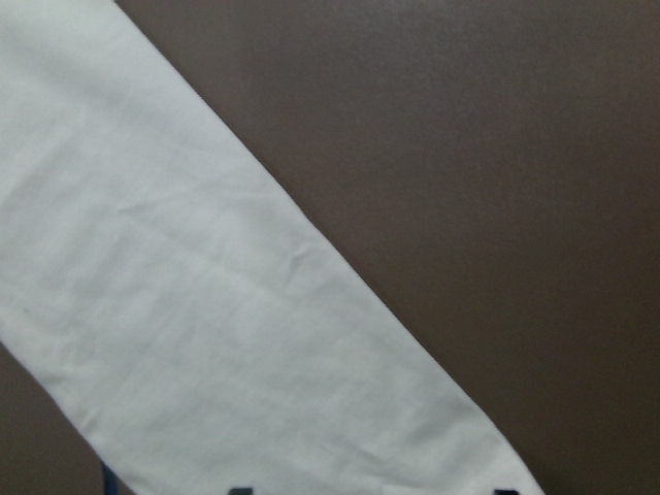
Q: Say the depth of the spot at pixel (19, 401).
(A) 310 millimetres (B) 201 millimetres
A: B
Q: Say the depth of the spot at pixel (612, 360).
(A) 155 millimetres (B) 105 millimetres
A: A
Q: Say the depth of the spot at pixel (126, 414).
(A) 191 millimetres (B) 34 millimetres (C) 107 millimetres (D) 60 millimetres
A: A
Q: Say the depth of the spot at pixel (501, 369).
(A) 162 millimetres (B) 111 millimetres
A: A
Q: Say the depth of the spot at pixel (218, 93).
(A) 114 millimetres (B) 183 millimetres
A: B
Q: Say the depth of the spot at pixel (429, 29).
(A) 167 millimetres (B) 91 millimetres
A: A
